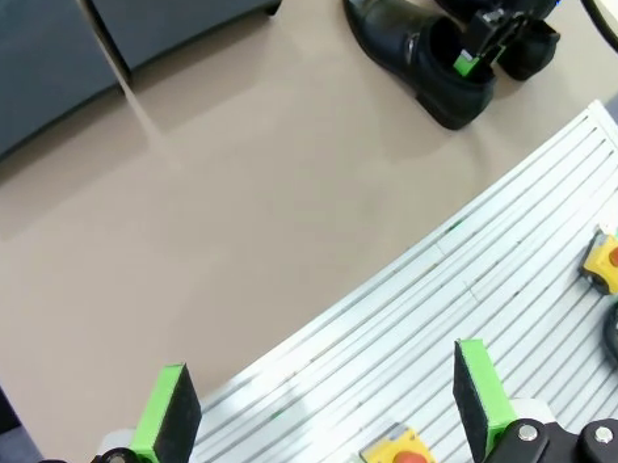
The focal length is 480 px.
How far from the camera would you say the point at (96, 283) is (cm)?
about 49.4 cm
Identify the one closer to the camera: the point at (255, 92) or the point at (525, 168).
the point at (255, 92)
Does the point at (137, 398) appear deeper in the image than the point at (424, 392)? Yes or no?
no
